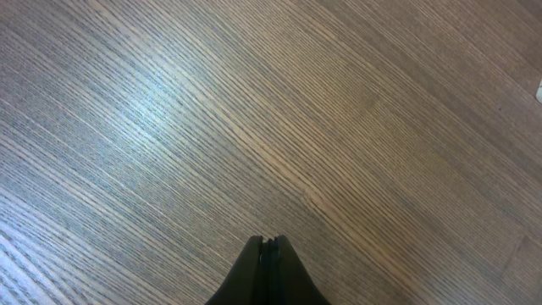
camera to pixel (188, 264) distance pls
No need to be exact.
16 cm

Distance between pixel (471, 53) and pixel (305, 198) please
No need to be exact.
19 cm

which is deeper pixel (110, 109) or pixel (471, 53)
pixel (471, 53)

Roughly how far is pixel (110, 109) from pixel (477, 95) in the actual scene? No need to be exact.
28 cm

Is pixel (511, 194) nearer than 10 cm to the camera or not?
no

